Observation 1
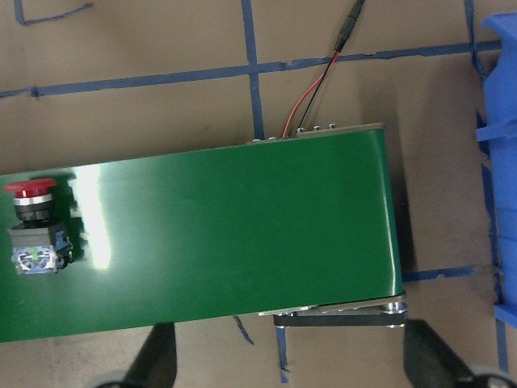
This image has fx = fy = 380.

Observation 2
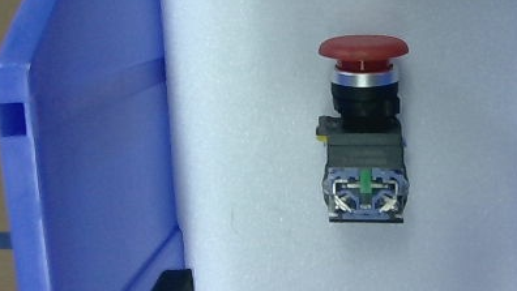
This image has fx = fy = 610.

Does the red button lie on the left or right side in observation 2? Right
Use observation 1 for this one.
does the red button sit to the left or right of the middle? Left
